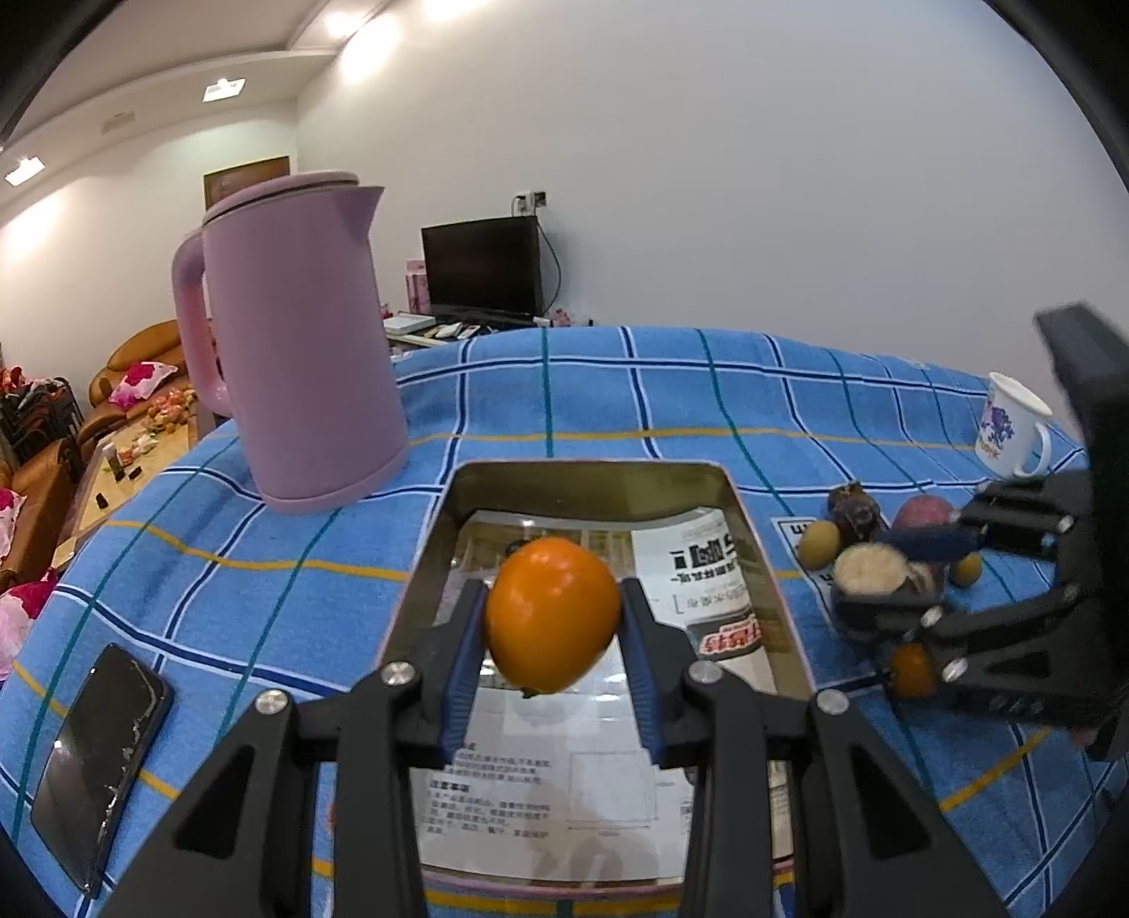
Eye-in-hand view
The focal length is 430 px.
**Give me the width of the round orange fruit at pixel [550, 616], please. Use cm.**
3.2cm

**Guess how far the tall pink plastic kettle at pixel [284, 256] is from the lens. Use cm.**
19.3cm

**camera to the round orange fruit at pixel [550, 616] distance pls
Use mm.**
96mm

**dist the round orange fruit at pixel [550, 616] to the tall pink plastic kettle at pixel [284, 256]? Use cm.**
24.9cm

